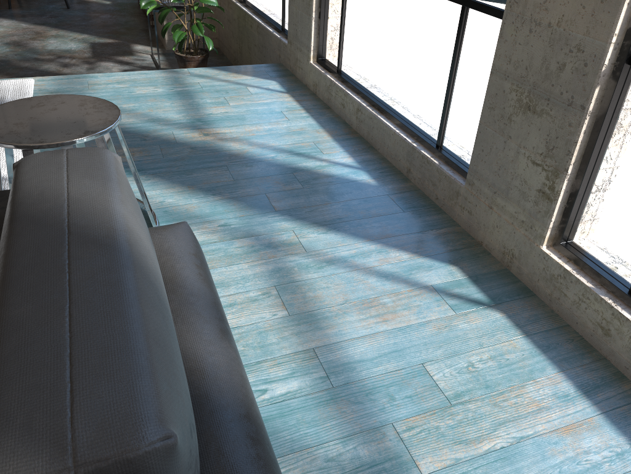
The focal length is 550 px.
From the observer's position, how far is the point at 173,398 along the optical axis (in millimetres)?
682

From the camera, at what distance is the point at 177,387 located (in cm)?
72

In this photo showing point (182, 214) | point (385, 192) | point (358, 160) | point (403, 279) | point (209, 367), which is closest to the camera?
point (209, 367)

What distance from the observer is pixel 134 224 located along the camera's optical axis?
3.21 feet

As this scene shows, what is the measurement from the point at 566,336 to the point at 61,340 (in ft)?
5.13

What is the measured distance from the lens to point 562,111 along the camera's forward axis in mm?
1684

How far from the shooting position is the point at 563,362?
1.65m

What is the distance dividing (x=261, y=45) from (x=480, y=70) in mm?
2829

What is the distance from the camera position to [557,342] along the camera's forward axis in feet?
5.66

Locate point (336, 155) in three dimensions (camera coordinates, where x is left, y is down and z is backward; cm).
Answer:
(-11, -42, -281)

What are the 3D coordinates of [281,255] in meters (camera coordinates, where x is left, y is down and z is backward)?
(0.13, 0.07, -2.05)

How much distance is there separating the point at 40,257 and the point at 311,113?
261cm

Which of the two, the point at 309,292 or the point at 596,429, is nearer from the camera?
the point at 596,429

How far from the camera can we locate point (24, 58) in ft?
17.7

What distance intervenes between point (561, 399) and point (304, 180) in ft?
4.78

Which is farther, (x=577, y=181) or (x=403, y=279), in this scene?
(x=403, y=279)

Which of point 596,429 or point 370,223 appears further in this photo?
point 370,223

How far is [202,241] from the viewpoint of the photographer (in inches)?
82.5

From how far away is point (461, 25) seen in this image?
217 cm

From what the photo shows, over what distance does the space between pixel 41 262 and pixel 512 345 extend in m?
1.39

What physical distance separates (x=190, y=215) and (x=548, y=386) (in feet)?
4.80

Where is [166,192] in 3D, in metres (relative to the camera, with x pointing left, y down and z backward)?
(0.65, -0.19, -2.39)

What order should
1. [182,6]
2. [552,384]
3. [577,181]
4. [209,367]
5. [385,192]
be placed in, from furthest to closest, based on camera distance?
[182,6] > [385,192] > [577,181] > [552,384] > [209,367]
